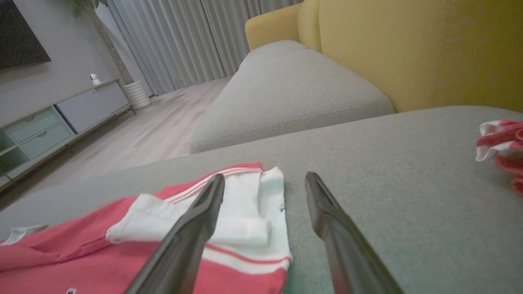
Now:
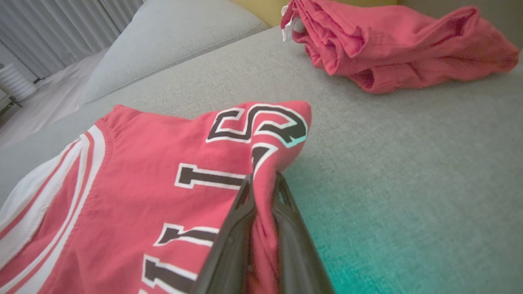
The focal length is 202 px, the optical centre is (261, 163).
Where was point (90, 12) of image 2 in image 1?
[205, 51]
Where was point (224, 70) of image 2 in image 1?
[381, 172]
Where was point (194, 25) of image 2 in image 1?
[310, 88]
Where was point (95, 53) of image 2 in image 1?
[200, 83]
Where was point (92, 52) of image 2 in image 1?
[198, 82]
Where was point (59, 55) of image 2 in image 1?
[173, 80]
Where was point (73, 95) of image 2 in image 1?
[176, 114]
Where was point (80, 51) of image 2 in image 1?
[189, 79]
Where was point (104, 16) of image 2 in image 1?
[215, 56]
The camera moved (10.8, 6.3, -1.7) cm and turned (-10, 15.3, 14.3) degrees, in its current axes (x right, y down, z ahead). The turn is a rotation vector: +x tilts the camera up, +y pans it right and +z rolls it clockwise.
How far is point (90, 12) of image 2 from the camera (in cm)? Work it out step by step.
Match in image 1: (205, 51)
Lens distortion: too large to triangulate
Estimated depth ≈ 251.1 cm
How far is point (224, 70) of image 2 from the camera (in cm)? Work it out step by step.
Match in image 1: (381, 172)
Lens distortion: small
With the camera's turn undone = (381, 172) rotated by (10, -15.3, -14.3) degrees = (313, 117)
Parallax in x = 313 - 224 = 89 px
Pixels from centre = 313 - 261 = 52 px
Depth = (focal length * move right - pixels from centre * move ahead) / parallax = (202 * 10.8 - 52 * (-1.7)) / 89 = (2181.6 - (-88.4)) / 89 = 2270 / 89 = 25.5 cm
